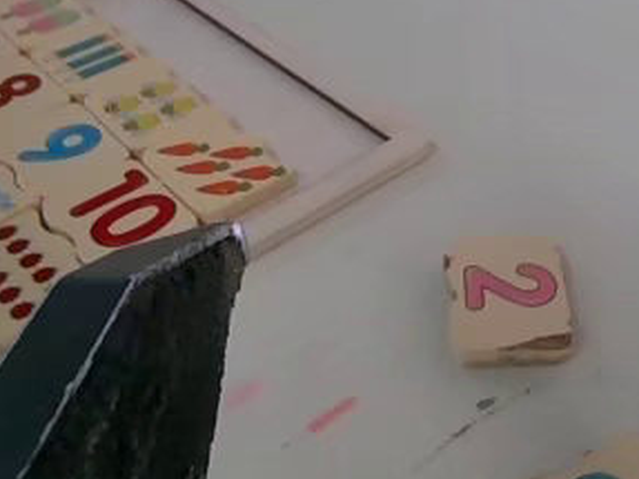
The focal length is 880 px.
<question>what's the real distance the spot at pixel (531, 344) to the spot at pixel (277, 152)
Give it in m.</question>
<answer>0.097 m</answer>
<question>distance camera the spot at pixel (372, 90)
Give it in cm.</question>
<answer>26.9 cm</answer>
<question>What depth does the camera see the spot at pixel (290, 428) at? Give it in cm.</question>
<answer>18.2 cm</answer>
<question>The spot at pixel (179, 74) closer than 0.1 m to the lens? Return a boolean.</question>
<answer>false</answer>
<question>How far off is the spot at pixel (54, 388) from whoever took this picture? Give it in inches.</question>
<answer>2.6 in</answer>
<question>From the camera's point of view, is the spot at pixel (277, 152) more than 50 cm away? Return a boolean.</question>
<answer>false</answer>
